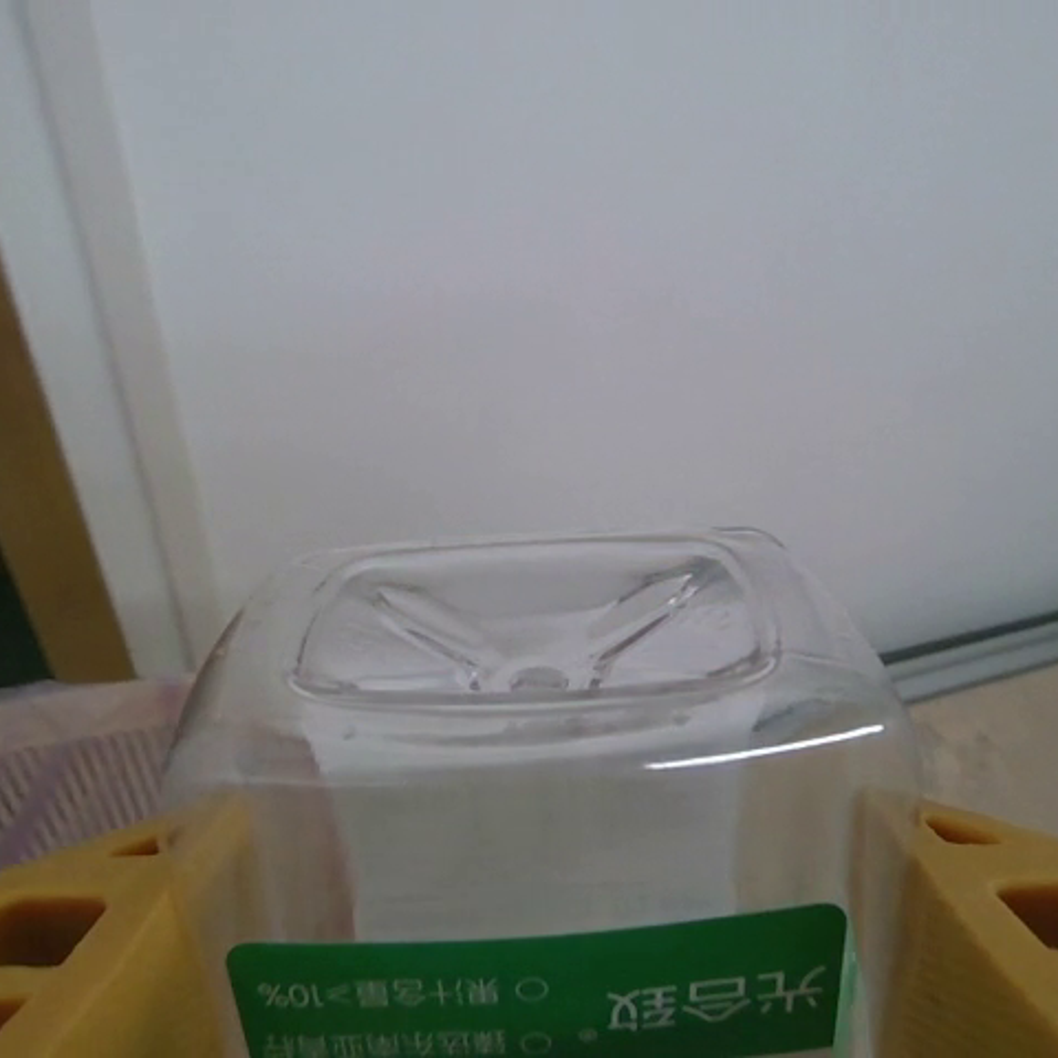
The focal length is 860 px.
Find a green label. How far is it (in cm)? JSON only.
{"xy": [741, 986], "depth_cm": 7.3}
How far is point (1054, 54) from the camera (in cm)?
52.6
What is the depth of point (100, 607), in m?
0.54
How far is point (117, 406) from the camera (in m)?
0.47
